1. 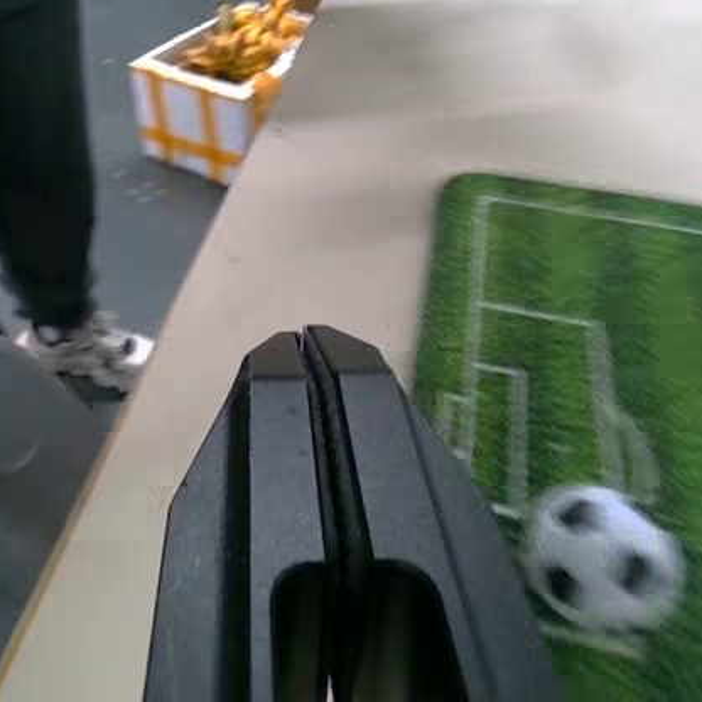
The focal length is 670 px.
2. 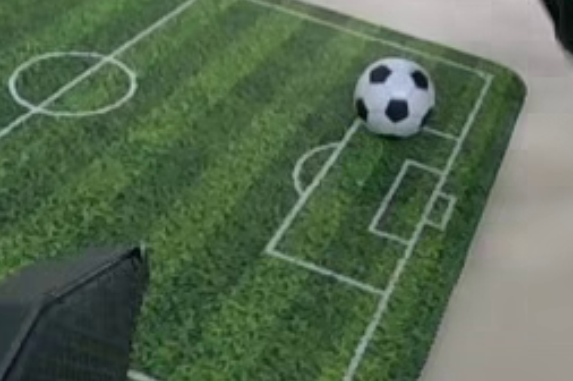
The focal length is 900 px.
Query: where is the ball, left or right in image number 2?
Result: Right
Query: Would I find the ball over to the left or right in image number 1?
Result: Right
